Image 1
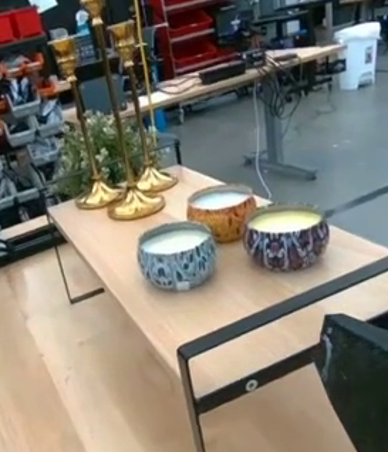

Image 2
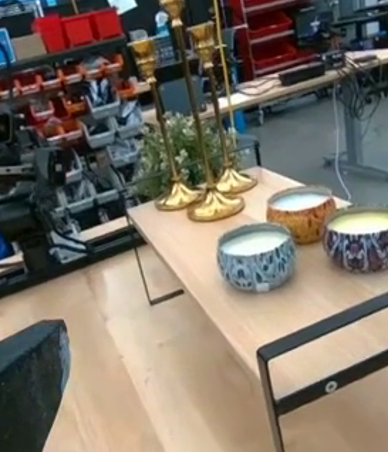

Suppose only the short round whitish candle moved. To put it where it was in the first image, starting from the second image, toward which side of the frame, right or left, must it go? left
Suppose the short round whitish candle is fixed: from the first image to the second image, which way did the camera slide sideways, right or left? left
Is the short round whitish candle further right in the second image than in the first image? yes
